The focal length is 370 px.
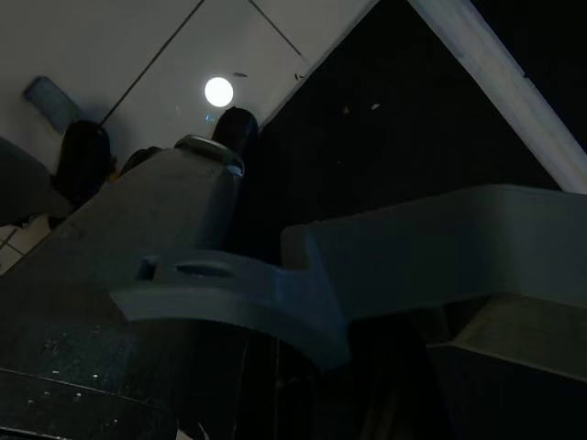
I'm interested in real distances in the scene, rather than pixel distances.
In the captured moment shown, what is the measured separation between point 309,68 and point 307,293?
0.57m

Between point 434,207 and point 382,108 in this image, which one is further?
point 382,108

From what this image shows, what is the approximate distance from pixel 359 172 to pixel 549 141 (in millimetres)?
299

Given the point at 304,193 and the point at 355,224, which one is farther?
the point at 304,193

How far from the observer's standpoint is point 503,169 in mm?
599

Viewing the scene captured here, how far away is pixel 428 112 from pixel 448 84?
1.90 inches

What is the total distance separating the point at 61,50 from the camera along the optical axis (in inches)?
21.97

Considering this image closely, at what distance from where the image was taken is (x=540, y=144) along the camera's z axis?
23.28 inches

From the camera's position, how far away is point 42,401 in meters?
0.09

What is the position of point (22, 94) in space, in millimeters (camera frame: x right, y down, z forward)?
(-414, -185, 572)

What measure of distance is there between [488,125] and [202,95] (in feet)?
1.48

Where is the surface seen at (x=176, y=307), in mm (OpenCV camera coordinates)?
(-21, 16, 65)

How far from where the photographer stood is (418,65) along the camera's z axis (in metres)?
0.57

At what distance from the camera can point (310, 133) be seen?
0.61 m

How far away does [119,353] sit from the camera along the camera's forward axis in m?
0.10

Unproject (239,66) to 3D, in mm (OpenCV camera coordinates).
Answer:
(-85, -235, 588)

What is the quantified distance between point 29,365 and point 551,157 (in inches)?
27.71

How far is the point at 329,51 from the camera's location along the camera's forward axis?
0.58m

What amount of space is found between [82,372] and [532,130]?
0.67 m

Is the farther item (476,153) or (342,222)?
(476,153)

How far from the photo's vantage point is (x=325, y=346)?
6.8 cm
